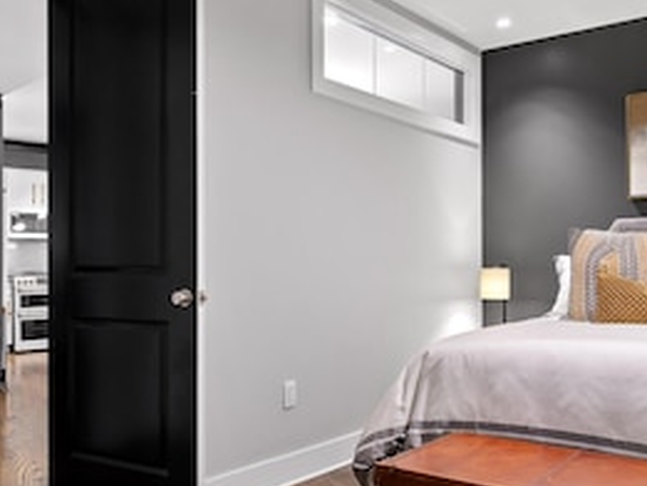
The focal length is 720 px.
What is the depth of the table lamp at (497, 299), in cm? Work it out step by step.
Edges: (494, 266), (494, 324)
Physical size ≈ 39.3 cm
Size in pixels = 324 - 266 = 58 px
Depth = focal length * physical size / size in pixels = 720 * 39.3 / 58 = 487.9 cm
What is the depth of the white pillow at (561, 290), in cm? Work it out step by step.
Edges: (565, 254), (557, 318)
Physical size ≈ 39.1 cm
Size in pixels = sqrt((565 - 557)^2 + (318 - 254)^2) = 64 px
Depth = focal length * physical size / size in pixels = 720 * 39.1 / 64 = 439.9 cm
